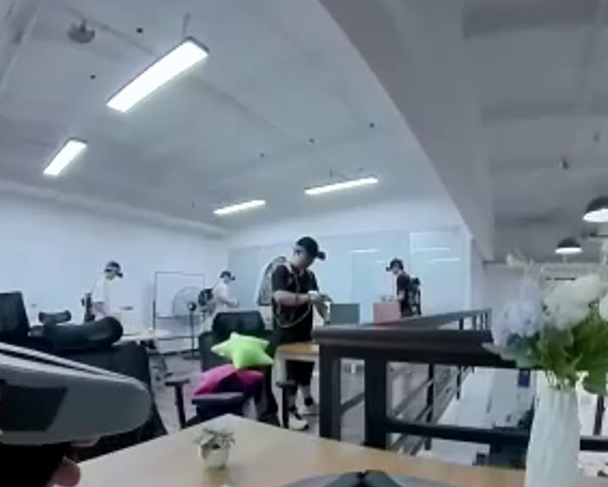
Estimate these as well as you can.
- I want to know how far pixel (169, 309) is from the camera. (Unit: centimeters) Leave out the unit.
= 597.6
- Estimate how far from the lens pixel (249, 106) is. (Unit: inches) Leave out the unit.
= 170.5
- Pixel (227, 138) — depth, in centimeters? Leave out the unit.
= 513.6
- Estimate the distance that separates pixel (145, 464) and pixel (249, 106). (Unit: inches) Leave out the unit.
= 173.4
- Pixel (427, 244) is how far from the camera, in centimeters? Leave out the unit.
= 515.3
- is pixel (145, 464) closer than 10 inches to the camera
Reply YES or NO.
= NO
